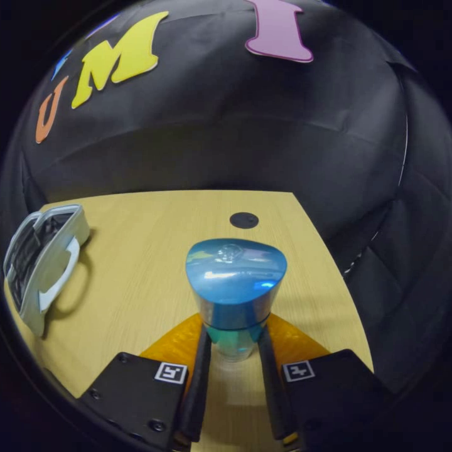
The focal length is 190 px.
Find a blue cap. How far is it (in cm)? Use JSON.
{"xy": [236, 267], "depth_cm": 7.8}
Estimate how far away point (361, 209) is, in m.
0.53
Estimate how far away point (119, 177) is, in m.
0.47
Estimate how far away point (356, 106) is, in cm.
33.1
